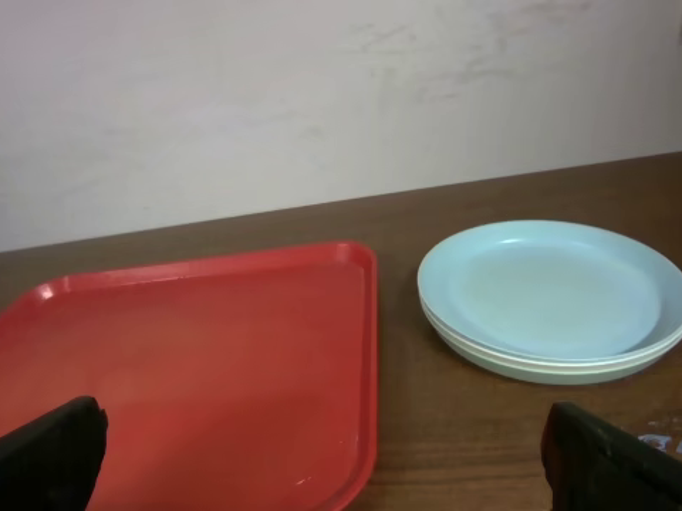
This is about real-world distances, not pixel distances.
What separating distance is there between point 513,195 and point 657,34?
225 millimetres

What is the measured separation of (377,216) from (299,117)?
0.16 metres

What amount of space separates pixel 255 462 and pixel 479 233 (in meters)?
0.28

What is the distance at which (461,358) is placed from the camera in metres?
0.35

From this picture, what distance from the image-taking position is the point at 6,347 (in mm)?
457

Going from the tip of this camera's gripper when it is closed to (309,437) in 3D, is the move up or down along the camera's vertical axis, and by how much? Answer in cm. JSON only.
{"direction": "down", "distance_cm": 8.7}

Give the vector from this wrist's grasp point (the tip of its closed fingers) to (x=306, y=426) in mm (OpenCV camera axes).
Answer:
(-20, 83, 220)

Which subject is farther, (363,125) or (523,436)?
(363,125)

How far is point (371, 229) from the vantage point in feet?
1.78

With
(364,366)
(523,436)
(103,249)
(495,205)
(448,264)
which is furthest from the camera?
(103,249)

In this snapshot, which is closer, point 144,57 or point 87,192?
point 144,57

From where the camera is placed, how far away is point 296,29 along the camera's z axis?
1.729 ft

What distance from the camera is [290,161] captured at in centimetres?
60.7

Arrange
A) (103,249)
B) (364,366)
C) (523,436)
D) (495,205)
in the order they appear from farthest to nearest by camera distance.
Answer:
1. (103,249)
2. (495,205)
3. (364,366)
4. (523,436)

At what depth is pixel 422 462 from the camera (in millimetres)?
279

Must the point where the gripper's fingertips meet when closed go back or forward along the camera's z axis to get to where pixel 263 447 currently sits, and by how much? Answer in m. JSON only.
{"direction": "forward", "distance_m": 0.210}

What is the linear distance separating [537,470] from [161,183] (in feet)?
1.85

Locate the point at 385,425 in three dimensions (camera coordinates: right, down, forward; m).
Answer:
(0.029, 0.112, 0.306)

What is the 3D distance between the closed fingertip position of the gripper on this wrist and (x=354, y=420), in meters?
0.23

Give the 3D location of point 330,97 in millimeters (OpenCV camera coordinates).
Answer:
(-13, -194, 563)

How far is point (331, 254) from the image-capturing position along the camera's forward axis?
49.3 centimetres

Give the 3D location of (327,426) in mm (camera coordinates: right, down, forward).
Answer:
(-9, 116, 312)

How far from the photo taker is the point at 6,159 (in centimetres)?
62.5

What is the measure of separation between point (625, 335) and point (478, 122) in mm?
328

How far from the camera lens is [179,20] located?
527 millimetres

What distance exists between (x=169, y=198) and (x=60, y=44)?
22.7 centimetres

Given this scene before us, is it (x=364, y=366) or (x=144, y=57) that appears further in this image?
(x=144, y=57)
